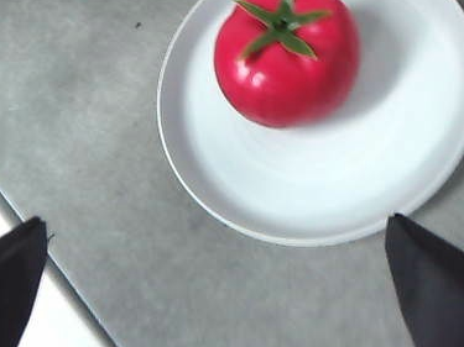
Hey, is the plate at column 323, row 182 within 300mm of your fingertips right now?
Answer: Yes.
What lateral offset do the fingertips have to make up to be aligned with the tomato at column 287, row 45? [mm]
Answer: I'd say 35mm right.
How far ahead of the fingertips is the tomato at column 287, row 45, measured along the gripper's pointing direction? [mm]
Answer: Something like 164mm.
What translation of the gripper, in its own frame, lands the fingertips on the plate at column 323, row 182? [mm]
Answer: It's 59mm right, 83mm down and 169mm forward.
